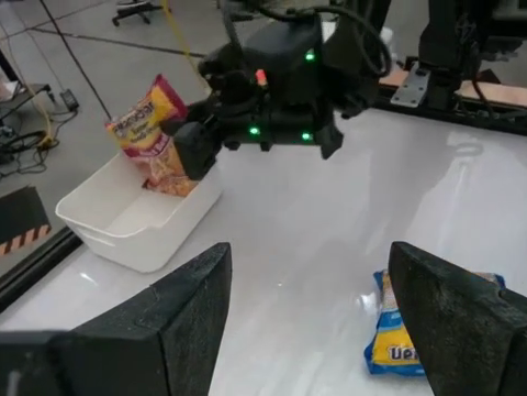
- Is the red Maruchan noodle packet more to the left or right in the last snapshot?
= left
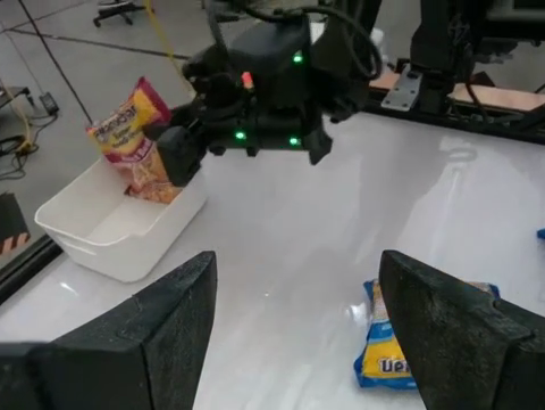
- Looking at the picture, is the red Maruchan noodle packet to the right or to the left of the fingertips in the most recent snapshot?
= left
